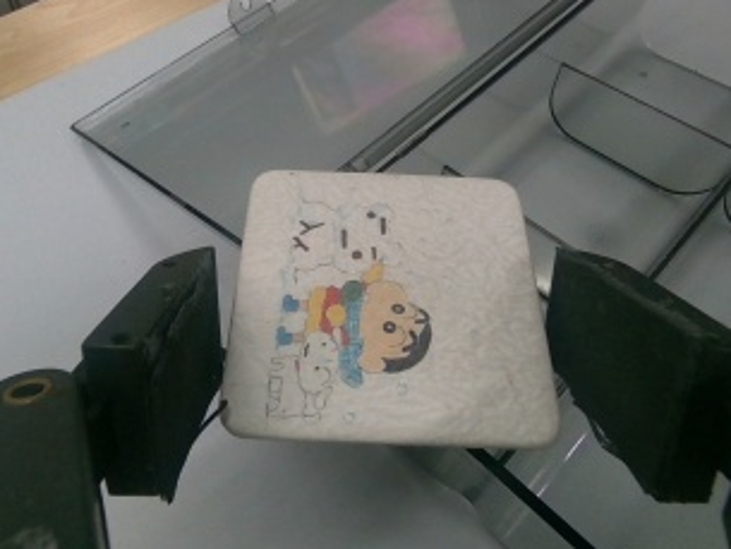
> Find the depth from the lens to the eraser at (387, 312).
8.8 cm
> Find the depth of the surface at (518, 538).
12.2 cm
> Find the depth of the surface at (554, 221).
16.6 cm
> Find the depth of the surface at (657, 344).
7.0 cm
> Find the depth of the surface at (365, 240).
9.6 cm
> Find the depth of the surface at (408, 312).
8.8 cm
